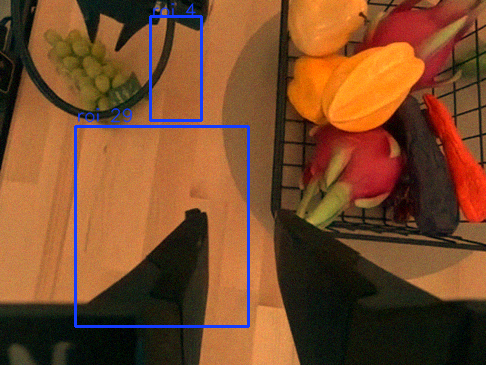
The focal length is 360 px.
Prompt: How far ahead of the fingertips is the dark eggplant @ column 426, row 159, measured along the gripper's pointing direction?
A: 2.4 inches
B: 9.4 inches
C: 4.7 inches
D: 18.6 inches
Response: B

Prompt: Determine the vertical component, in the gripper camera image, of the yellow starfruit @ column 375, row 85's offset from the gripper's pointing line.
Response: 0.4 inches up

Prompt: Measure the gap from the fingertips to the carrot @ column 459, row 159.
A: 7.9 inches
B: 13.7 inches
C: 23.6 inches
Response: B

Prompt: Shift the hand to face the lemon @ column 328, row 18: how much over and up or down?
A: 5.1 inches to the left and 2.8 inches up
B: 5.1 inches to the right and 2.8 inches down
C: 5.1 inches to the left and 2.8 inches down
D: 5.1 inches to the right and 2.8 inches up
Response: D

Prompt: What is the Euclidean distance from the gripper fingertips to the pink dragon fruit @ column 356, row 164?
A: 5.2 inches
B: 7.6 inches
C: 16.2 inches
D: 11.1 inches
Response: D

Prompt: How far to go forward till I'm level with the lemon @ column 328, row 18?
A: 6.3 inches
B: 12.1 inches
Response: B

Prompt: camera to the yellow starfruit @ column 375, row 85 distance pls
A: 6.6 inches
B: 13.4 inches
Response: B

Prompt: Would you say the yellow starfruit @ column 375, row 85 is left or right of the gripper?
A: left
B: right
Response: B

